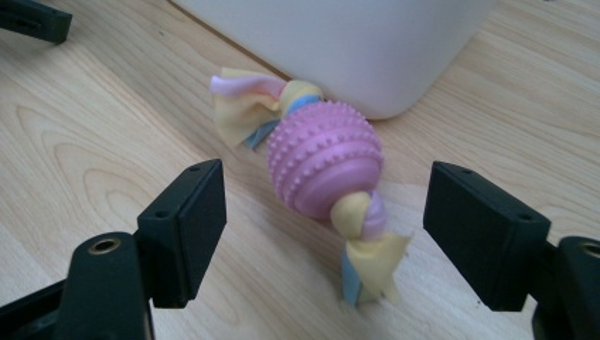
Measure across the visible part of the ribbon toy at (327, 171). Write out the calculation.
Real size ≈ 11.4 cm
Endpoints: (251, 72), (397, 263)
Size in pixels = √((397 − 251)² + (263 − 72)²) = 240 px
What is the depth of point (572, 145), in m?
0.200
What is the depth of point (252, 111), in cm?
16.8
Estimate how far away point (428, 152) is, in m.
0.193
